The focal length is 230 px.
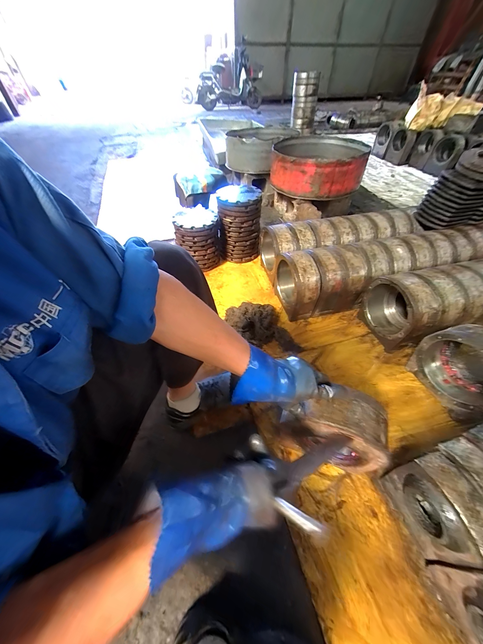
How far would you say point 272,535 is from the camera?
1.749 feet

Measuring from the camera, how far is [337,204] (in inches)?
56.55

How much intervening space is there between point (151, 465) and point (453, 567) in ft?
2.193

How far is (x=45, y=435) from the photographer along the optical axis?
0.177 meters

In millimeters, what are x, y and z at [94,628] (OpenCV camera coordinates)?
(-117, 244, 183)

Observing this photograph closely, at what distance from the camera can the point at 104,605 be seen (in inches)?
7.46

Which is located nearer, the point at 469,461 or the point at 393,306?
the point at 469,461

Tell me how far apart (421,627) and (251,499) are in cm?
50.9

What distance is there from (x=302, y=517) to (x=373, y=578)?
435mm

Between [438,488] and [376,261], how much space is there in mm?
697

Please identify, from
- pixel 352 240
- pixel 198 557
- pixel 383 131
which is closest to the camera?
pixel 198 557

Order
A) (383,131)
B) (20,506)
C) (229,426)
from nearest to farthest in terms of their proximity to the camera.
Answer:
(20,506) < (229,426) < (383,131)

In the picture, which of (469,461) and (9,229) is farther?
(469,461)

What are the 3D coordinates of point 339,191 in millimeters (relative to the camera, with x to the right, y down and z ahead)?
(529, -707, 1247)

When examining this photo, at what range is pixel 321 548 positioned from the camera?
1.654 ft

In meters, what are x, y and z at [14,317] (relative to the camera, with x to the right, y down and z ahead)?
(-0.187, -0.003, 0.189)

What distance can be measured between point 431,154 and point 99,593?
9.177ft

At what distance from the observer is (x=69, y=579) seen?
20.2cm

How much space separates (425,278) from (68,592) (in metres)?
1.002

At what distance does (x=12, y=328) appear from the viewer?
0.620 feet

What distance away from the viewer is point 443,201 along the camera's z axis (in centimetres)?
91.3

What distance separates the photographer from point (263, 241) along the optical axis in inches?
43.55

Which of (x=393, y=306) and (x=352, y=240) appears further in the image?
(x=352, y=240)
